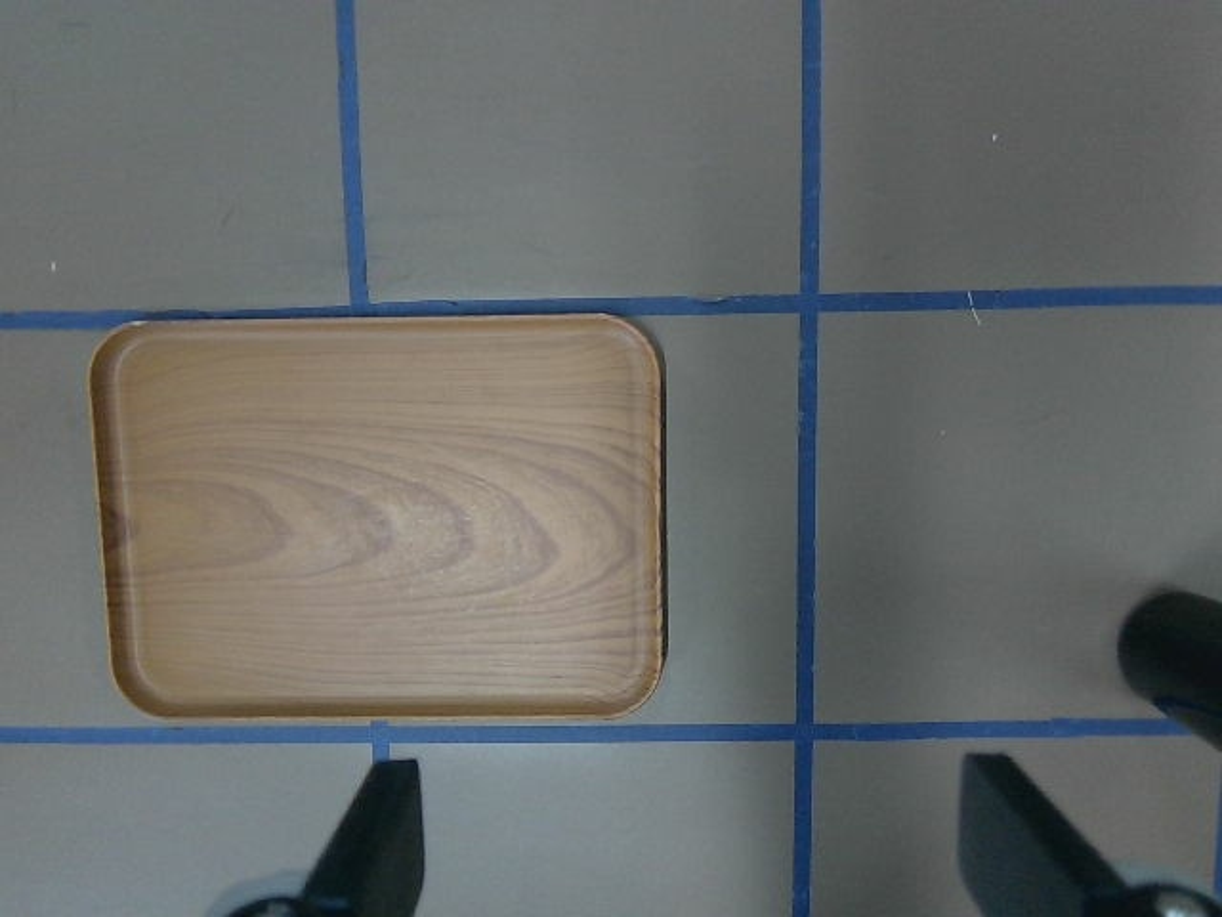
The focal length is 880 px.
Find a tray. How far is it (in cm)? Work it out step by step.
Pixel: (371, 516)
Edges: (101, 521), (661, 515)
Apparent size = √((661 − 101)² + (521 − 515)²) = 560 px
True size ≈ 31.6 cm
Distance = focal length × true size ÷ apparent size = 880 × 31.6 ÷ 560 = 49.7 cm
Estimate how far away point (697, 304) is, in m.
0.48
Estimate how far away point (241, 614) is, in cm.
50.3
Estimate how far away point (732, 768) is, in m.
0.51
